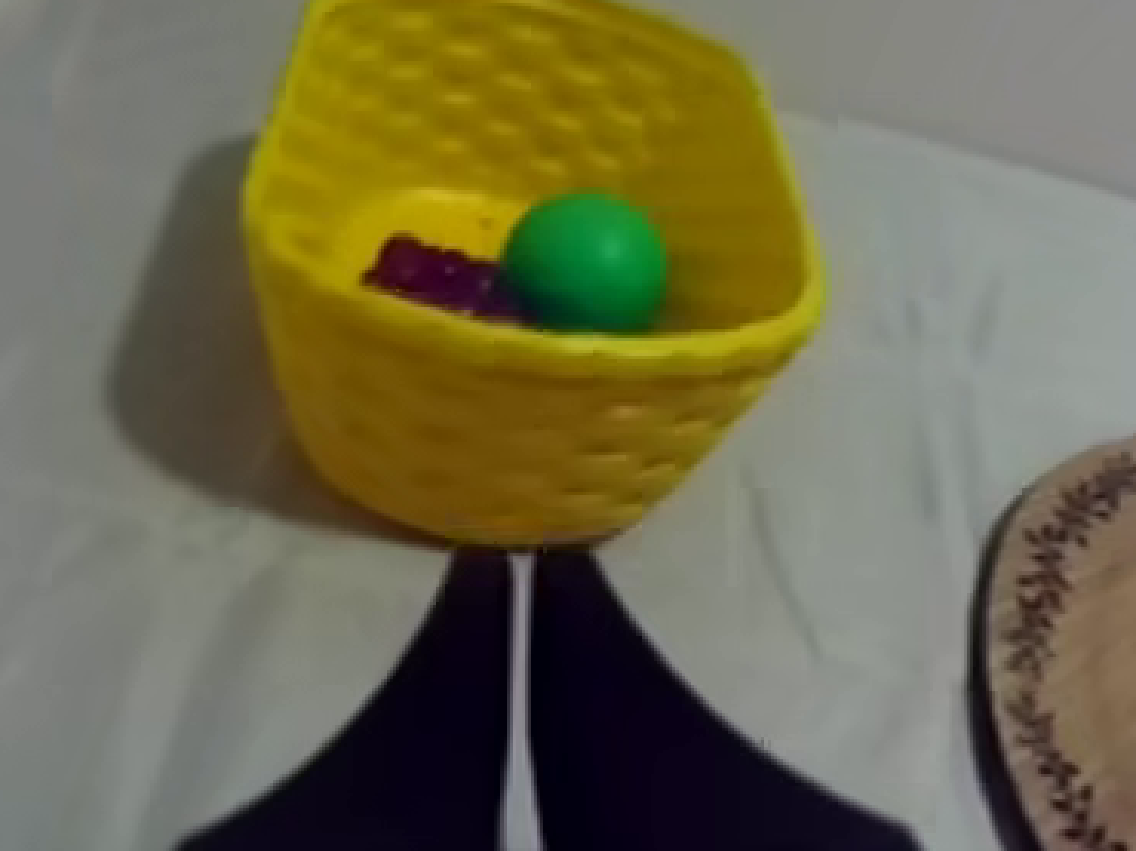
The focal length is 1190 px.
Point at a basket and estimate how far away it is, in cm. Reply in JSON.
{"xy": [489, 93], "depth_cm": 53.4}
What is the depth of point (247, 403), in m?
0.444
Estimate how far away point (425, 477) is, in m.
0.375
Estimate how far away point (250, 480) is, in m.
0.414
